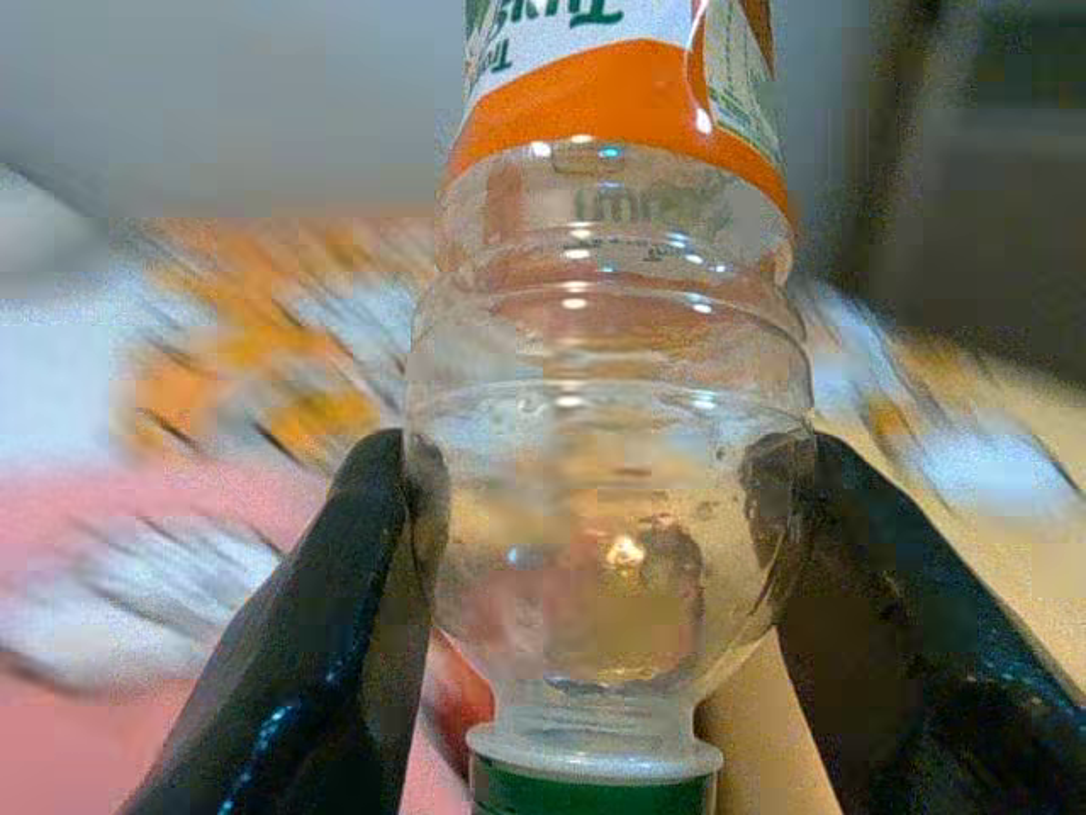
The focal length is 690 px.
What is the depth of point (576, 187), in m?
0.080
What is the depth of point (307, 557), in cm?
6.8
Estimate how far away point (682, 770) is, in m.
0.078
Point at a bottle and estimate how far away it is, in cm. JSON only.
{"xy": [608, 377], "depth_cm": 7.8}
